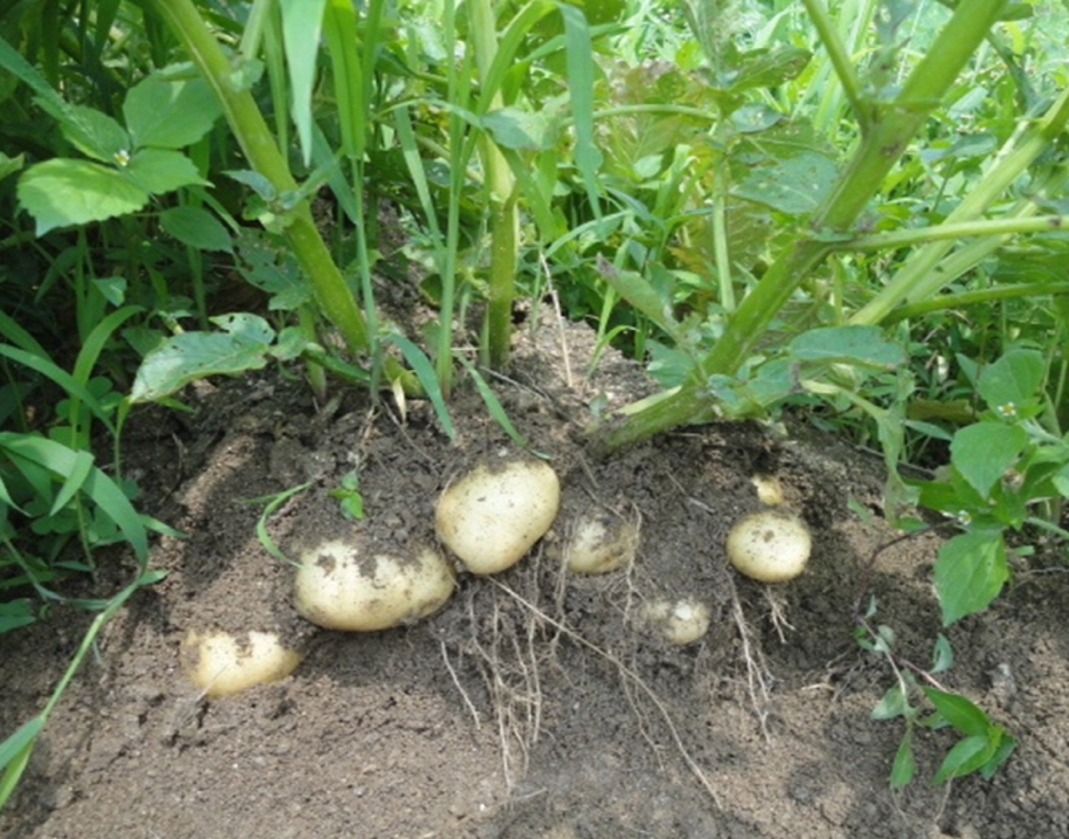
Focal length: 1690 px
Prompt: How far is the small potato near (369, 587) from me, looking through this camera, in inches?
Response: Estimated at 29.7 in.

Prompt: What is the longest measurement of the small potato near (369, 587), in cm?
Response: I make the small potato near (369, 587) about 7.2 cm.

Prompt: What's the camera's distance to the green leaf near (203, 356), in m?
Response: Somewhere near 0.712 m.

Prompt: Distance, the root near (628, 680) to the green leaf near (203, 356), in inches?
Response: That's roughly 9.7 in.

